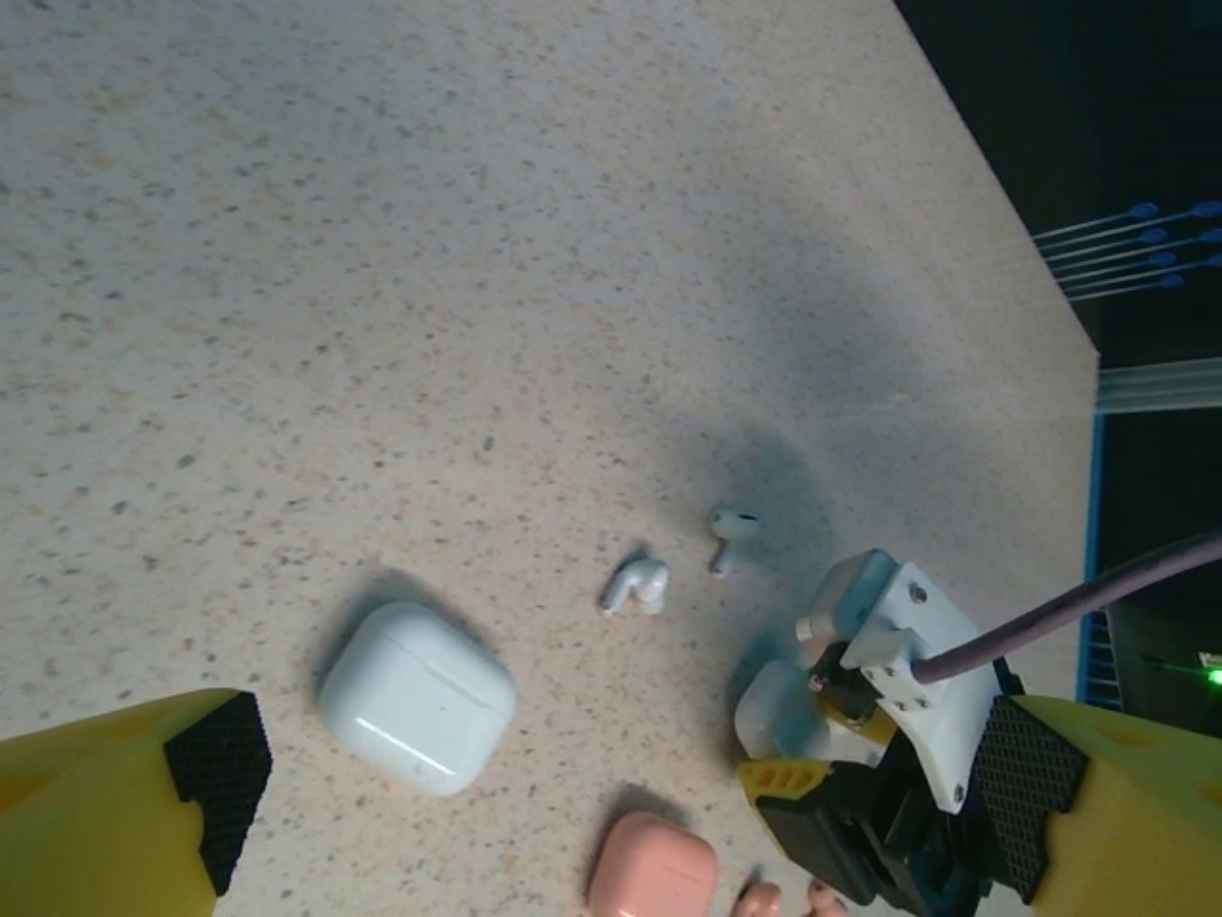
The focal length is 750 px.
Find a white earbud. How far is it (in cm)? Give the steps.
Location: (642, 577)
Edge pixels: (608, 586), (665, 586)
Apparent size = 665 − 608 = 57 px
True size ≈ 2.3 cm
Distance from the camera = focal length × true size ÷ apparent size = 750 × 2.3 ÷ 57 = 30.3 cm
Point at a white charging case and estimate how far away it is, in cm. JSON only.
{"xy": [417, 698], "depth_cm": 21.4}
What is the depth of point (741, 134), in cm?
36.9
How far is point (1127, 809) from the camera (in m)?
0.070
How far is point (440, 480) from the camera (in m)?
0.245
